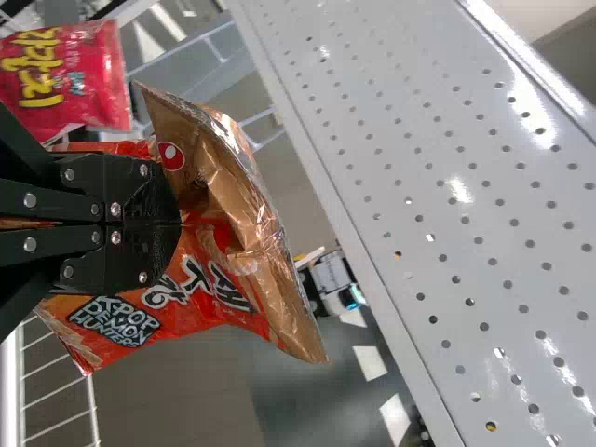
Is the spot at pixel (506, 196) or the spot at pixel (232, 403) the nearer one?
Answer: the spot at pixel (506, 196)
Which has the lower depth value, the spot at pixel (319, 298) or the spot at pixel (440, 256)?
Answer: the spot at pixel (440, 256)
What's the depth to the spot at pixel (374, 104), in inches?
Answer: about 11.9 inches
depth of the spot at pixel (386, 252)
Measure in inches.
Answer: about 10.1 inches
How far does the camera sit from the spot at pixel (381, 288), in inches?
Answer: about 9.9 inches
The spot at pixel (440, 256) and the spot at pixel (381, 288): distance, in inches?
Answer: about 1.7 inches
